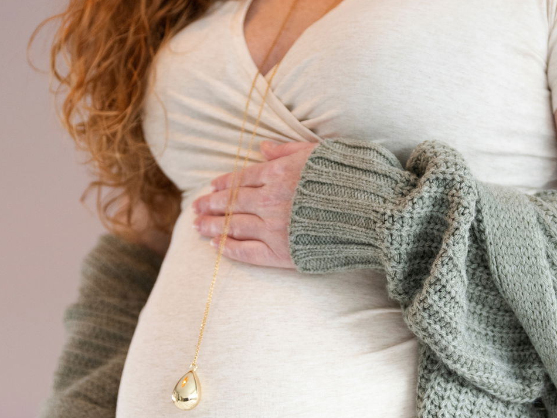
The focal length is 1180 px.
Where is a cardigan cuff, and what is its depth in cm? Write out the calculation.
Location: (345, 205)
Edge pixels: (315, 272), (374, 143)
Apparent span = √((374 − 315)² + (272 − 143)²) = 142 px
True span ≈ 10.5 cm
Depth = focal length × true span / apparent span = 1180 × 10.5 / 142 = 87.3 cm
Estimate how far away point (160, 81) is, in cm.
108.7
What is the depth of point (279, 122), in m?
0.98
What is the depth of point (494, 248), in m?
0.82
